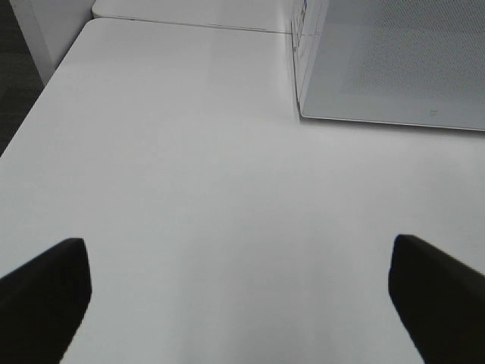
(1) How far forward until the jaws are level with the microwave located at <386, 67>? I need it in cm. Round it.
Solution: 35
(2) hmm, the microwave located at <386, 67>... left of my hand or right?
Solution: right
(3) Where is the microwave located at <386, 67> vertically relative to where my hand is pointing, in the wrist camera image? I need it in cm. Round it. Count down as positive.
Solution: -2
